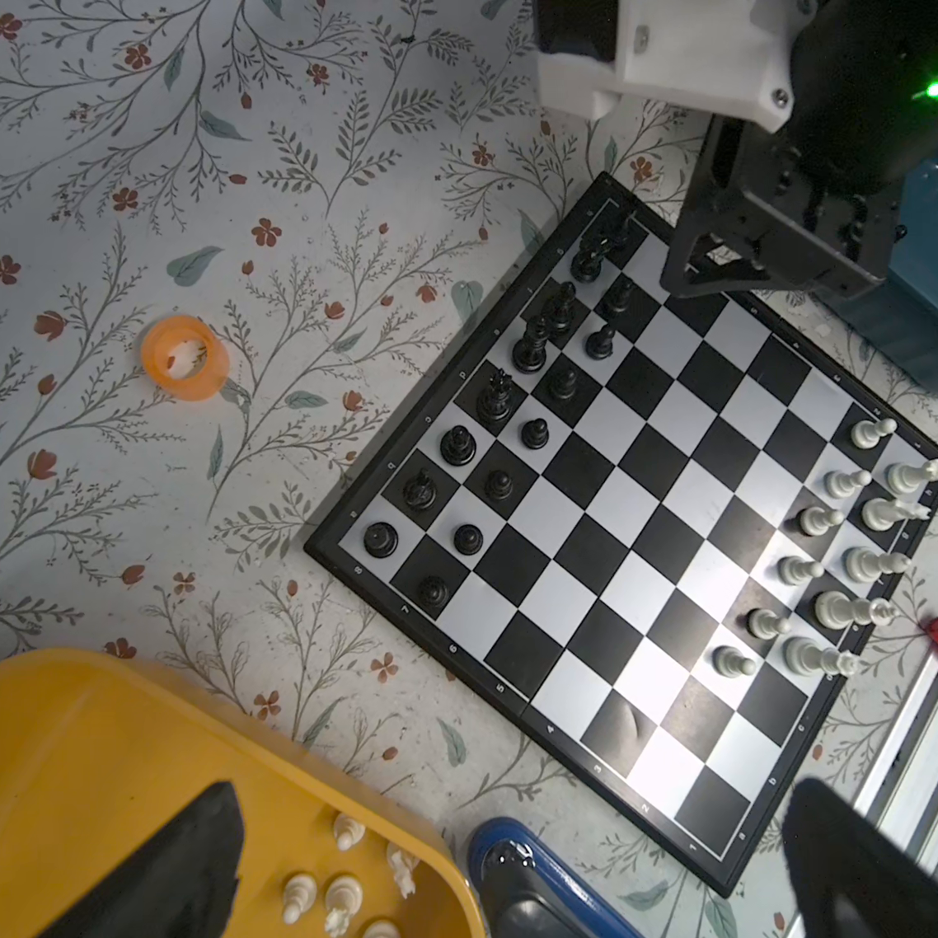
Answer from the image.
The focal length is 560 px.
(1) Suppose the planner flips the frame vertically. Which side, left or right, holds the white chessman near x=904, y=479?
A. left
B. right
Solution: B
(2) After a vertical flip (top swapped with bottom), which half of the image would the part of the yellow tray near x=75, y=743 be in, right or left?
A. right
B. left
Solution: B
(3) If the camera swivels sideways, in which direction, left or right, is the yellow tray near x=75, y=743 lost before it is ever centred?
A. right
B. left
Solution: A
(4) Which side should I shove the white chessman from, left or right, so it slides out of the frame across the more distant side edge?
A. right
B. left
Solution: A
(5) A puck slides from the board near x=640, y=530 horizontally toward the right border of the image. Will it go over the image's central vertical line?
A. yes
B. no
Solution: B
